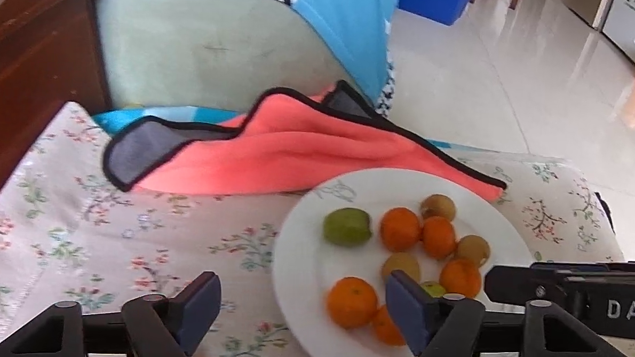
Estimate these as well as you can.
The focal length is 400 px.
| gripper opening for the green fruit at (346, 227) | 3.4 centimeters |
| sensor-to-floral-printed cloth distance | 27.5 centimeters |
